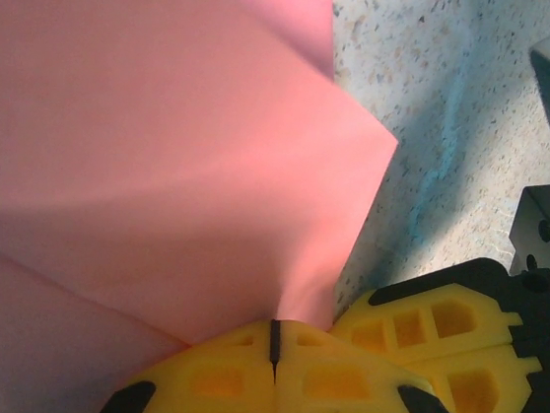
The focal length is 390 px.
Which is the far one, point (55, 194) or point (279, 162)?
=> point (279, 162)
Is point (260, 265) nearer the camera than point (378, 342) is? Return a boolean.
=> True
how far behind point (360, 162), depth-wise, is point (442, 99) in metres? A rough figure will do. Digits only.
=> 0.02
